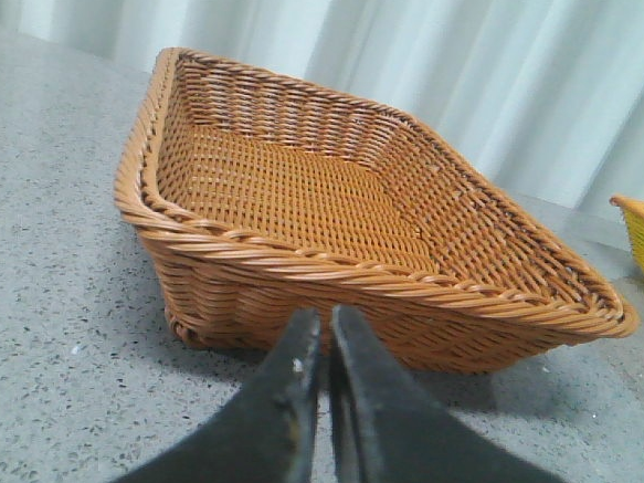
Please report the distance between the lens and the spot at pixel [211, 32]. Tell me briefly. About 0.619 m.
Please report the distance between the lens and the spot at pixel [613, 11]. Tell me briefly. The camera is 0.663 m from the spot at pixel [613, 11].
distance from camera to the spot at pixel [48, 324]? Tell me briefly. Maybe 0.214 m.
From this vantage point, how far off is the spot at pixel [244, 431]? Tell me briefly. Looks like 0.067 m.
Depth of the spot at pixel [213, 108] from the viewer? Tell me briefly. 0.455 m.
